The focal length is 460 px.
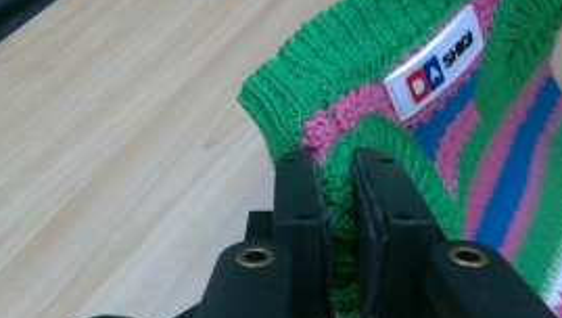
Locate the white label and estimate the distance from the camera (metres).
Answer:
[437, 61], 0.122 metres

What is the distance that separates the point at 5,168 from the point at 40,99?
4.8 centimetres

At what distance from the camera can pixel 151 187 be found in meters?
0.220

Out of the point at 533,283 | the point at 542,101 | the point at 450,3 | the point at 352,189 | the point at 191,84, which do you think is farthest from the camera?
the point at 191,84

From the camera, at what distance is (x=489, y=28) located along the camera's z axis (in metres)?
0.139

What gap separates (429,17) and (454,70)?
17 mm

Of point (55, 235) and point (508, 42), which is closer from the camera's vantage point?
point (508, 42)

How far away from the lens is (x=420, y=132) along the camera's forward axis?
130 mm

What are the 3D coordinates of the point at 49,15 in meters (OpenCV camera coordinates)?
(-0.154, -0.094, 0.315)

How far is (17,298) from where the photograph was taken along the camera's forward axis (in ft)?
0.640

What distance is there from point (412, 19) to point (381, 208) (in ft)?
0.196

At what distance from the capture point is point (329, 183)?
99 millimetres

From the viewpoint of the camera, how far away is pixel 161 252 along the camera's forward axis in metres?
0.198

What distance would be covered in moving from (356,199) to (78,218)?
16.5 cm

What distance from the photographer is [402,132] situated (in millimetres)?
122

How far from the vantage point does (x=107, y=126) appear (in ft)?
0.817

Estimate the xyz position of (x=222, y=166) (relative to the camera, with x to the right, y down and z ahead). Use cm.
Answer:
(-2.8, 0.4, 22.2)

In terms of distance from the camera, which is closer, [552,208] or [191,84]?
[552,208]
